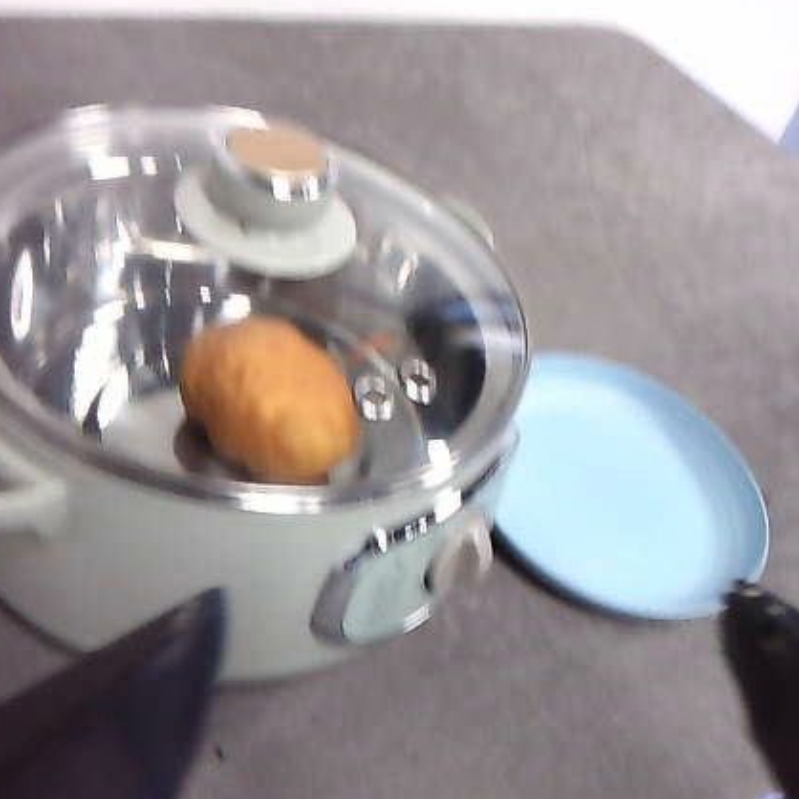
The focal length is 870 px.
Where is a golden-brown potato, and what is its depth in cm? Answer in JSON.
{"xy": [270, 398], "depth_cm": 36.9}
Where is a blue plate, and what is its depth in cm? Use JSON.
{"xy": [631, 503], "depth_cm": 53.8}
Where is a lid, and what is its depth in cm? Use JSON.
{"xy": [123, 230], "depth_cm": 40.6}
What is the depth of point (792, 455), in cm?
63.3
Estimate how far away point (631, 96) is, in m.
1.01
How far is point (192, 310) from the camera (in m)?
0.44
